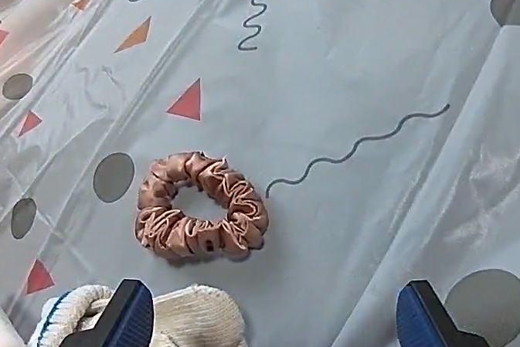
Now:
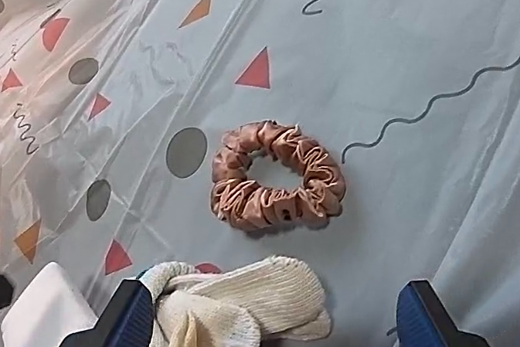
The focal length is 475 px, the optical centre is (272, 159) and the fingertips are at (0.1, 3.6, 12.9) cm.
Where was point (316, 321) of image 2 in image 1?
out of view
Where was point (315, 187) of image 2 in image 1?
[239, 220]
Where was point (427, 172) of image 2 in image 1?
[349, 211]
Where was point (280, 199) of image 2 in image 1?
[204, 229]
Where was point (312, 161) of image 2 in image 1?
[237, 195]
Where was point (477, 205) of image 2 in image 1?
[397, 244]
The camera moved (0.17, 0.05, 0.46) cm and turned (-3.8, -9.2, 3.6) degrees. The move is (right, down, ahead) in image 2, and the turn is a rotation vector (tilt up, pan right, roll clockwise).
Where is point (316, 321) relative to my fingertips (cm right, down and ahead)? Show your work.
Same point in image 1: out of view, so can't triangulate
Depth by eye ~ 17.8 cm
Right of the camera ~ 1.7 cm
Down from the camera ~ 6.4 cm
Offset = (right, down, depth) - fingertips = (1.7, 6.4, 17.8) - (0.1, 3.6, 12.9) = (1.6, 2.8, 4.9) cm
Is that point where the fingertips would close? no
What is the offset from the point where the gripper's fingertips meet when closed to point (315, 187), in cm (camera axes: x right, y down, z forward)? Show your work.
Same point in image 1: (239, 220)
Lens distortion: small
With the camera's turn undone = (239, 220) rotated by (3.8, 9.2, -3.6) degrees = (318, 188)
Shift in x = 318 - 315 = 3 px, too small to triangulate
Depth by eye ~ 19.8 cm
Right of the camera = (x - centre x) * depth / focal length = (315 - 272) * 19.8 / 475 = 1.8 cm
Down from the camera = (y - centre y) * depth / focal length = (187 - 159) * 19.8 / 475 = 1.2 cm
Offset = (right, down, depth) - fingertips = (1.8, 1.2, 19.8) - (0.1, 3.6, 12.9) = (1.7, -2.4, 6.9) cm
Is that point where the fingertips would close? no
